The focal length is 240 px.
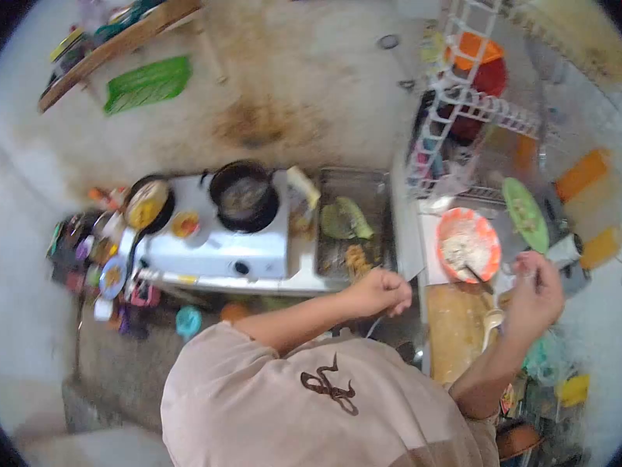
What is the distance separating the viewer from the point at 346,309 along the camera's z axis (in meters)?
0.32

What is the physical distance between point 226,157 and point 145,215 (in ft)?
1.27

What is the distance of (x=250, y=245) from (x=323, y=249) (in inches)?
9.37

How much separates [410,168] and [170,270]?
83.5cm

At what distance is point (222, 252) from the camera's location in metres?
0.73

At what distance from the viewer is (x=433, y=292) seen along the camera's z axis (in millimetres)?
469

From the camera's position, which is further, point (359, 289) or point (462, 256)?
point (462, 256)

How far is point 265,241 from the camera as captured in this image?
2.373ft

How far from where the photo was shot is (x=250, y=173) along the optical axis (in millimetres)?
741

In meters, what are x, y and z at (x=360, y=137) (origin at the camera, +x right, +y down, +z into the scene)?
(0.157, -0.306, 0.711)

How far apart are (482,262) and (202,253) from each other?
82.0 centimetres

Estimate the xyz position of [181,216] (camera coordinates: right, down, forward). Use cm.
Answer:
(-44.2, -5.9, 72.9)

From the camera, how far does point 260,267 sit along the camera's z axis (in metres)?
0.74

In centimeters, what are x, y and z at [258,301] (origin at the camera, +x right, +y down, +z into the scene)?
(-26.8, 34.3, 116.6)

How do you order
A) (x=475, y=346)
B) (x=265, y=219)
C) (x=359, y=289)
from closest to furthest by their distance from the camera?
1. (x=359, y=289)
2. (x=475, y=346)
3. (x=265, y=219)

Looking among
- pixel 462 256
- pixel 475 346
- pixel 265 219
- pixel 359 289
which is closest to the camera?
pixel 359 289

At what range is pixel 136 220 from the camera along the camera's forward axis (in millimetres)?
746

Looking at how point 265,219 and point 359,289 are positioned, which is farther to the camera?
point 265,219

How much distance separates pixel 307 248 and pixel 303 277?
93 millimetres

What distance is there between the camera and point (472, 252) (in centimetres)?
50.6

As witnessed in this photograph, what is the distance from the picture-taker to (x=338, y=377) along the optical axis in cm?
20.3

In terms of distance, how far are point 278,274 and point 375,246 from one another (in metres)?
0.33
